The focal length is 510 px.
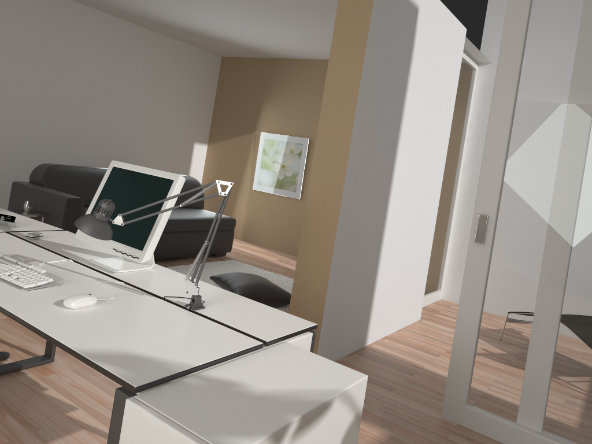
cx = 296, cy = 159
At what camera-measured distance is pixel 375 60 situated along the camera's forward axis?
3.25m

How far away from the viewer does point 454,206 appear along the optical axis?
553cm

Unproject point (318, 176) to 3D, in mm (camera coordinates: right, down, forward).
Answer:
(145, 111, 3227)

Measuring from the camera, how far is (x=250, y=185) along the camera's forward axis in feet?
23.7

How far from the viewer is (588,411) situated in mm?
2424

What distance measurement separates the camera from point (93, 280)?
6.30 feet

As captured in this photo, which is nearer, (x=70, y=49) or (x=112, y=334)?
(x=112, y=334)

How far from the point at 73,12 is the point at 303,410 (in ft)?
18.5

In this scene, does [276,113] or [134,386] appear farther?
[276,113]

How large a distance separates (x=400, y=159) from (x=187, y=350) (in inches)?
105

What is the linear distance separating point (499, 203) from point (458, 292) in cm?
309

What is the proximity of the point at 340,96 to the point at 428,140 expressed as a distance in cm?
133

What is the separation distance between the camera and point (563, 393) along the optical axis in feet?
8.15

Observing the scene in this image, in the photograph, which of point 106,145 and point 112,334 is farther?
point 106,145

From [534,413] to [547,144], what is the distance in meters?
1.36

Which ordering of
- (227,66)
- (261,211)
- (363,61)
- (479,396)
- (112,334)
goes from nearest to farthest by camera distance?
(112,334) → (479,396) → (363,61) → (261,211) → (227,66)

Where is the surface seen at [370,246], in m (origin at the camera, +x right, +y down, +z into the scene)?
(0.52, 0.61, 3.56)

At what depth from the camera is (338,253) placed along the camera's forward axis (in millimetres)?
3179

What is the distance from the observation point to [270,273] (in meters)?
5.36

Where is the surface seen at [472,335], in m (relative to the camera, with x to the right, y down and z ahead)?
(0.94, 0.94, 2.73)

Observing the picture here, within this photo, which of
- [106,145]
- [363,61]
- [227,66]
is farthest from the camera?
[227,66]

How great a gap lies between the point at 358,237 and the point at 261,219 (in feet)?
12.5

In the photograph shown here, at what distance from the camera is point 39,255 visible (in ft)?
7.05
